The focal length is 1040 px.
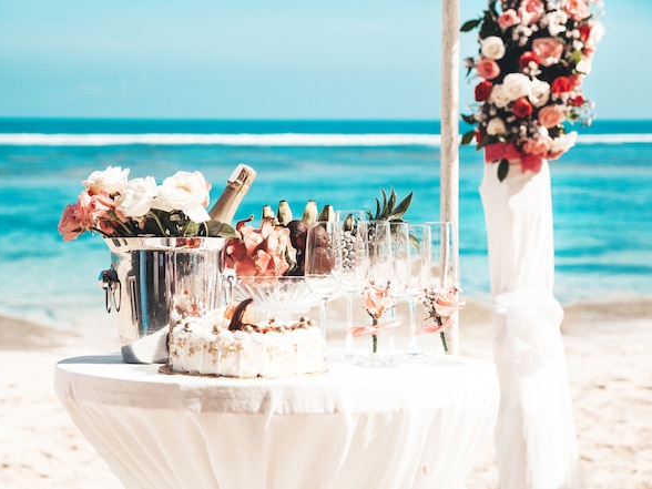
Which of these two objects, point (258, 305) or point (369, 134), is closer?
point (258, 305)

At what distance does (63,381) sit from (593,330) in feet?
28.4

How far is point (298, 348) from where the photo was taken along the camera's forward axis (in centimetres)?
234

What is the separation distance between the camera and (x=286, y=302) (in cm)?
272

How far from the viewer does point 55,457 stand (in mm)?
5682

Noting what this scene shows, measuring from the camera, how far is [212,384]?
2213 millimetres

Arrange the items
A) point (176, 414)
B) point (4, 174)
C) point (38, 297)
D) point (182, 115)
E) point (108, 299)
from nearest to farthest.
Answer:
1. point (176, 414)
2. point (108, 299)
3. point (38, 297)
4. point (4, 174)
5. point (182, 115)

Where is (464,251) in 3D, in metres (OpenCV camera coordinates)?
(1.89, 0.09, 14.31)

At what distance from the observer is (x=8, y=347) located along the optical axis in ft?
32.1

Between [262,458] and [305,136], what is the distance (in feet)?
86.2

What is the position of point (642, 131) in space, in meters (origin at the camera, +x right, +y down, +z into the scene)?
(9.45, -3.37, 31.15)

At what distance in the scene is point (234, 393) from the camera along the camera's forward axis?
219 cm

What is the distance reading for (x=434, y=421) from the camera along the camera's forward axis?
7.57 ft

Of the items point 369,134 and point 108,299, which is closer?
point 108,299

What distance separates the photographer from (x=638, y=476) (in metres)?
5.38

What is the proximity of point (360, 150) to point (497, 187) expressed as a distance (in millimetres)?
20978

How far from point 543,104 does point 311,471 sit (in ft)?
6.04

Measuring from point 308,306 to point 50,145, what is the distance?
21922mm

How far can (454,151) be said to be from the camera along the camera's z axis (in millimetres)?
3891

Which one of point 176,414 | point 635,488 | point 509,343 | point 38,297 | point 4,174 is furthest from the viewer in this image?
point 4,174

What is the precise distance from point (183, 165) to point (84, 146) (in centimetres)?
291

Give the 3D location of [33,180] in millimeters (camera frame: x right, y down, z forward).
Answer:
(-5407, -1190, 19307)

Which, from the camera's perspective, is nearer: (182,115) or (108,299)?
(108,299)
